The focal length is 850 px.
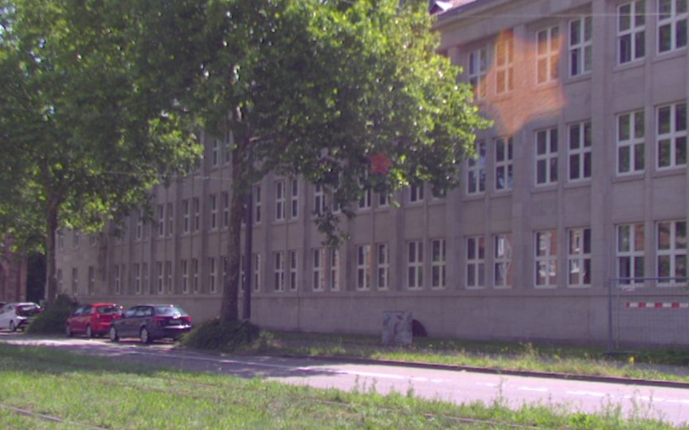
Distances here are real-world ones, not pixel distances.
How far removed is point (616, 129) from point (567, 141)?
1.92 meters

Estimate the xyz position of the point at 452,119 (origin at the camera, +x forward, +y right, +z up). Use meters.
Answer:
(25.43, 3.16, 2.74)

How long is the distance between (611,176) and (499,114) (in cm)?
558

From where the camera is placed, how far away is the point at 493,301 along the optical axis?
101 feet

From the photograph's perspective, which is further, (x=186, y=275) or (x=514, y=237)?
(x=186, y=275)

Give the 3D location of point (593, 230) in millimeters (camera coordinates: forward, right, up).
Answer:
(27702, 8050, -510)

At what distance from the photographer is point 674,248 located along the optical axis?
26.0 meters

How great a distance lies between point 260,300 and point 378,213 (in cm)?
929

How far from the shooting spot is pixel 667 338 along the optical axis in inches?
998

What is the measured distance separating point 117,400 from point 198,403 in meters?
1.16

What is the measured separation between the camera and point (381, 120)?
2398 cm

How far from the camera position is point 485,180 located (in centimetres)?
3405

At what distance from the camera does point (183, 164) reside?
44091 mm

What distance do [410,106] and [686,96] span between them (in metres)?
9.77

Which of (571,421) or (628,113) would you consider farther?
(628,113)

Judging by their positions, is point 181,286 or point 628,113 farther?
point 181,286

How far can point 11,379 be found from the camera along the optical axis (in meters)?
13.4

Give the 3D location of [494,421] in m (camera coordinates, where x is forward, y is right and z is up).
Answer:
(10.26, 1.83, -2.45)

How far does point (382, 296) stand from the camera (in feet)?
116

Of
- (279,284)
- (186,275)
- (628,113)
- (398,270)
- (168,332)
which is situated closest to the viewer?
(628,113)

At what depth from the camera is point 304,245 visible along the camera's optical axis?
1591 inches

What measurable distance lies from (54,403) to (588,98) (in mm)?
22564

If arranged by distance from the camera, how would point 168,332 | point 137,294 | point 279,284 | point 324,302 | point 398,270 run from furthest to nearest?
point 137,294, point 279,284, point 324,302, point 398,270, point 168,332
